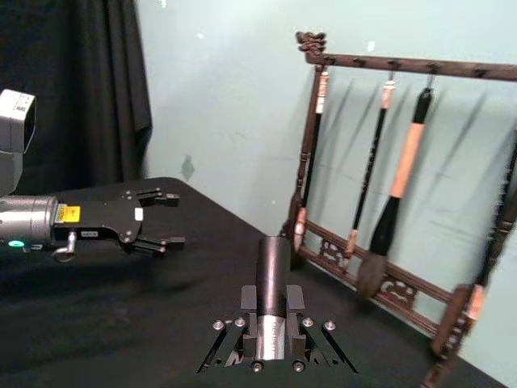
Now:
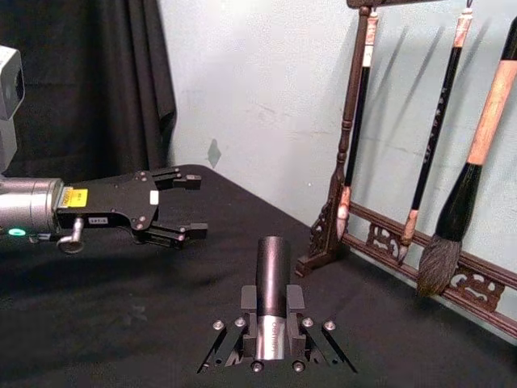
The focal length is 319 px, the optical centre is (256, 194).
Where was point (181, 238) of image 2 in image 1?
[162, 249]
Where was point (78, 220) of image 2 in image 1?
[72, 233]
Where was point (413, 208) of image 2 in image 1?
[353, 227]
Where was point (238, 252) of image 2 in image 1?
[209, 262]
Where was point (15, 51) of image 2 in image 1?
[34, 97]
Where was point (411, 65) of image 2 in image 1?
[356, 110]
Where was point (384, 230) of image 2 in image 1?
[332, 245]
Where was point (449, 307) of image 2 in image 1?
[381, 307]
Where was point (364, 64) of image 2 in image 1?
[317, 111]
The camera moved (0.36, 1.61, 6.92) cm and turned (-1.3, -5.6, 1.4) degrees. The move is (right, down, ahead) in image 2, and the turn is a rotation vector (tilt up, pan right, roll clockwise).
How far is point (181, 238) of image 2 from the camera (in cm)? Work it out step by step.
In image 1: (162, 249)
Lens distortion: small
Corrected for the turn = (162, 249) rotated by (1.3, 5.6, -1.4) degrees = (197, 242)
Disparity in x = 197 - 181 = 16 px
Pixels from centre = 197 - 256 = -59 px
Depth = (focal length * move right - pixels from centre * move ahead) / disparity = (319 * 0.36 - (-59) * 6.92) / 16 = (114.84 - (-408.28)) / 16 = 523.12 / 16 = 32.7 cm
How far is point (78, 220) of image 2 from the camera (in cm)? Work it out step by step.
In image 1: (72, 233)
Lens distortion: small
Corrected for the turn = (72, 233) rotated by (1.3, 5.6, -1.4) degrees = (113, 228)
Disparity in x = 113 - 78 = 35 px
Pixels from centre = 113 - 256 = -143 px
Depth = (focal length * move right - pixels from centre * move ahead) / disparity = (319 * 0.36 - (-143) * 6.92) / 35 = (114.84 - (-989.56)) / 35 = 1104.4 / 35 = 31.6 cm
